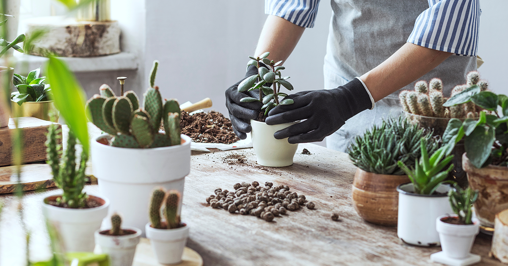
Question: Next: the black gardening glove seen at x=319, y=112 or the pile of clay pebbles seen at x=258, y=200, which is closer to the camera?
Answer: The pile of clay pebbles, I think.

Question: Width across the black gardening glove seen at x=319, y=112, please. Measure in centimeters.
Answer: About 10 cm, judging by the image.

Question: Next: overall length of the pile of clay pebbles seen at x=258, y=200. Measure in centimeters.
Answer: Estimated 18 cm.

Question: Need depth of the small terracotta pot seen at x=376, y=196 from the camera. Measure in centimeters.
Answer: It's roughly 105 cm from the lens.

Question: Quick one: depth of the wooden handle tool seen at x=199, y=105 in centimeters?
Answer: Approximately 192 cm.

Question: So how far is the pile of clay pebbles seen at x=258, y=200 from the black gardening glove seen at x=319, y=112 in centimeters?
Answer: Approximately 34 cm.

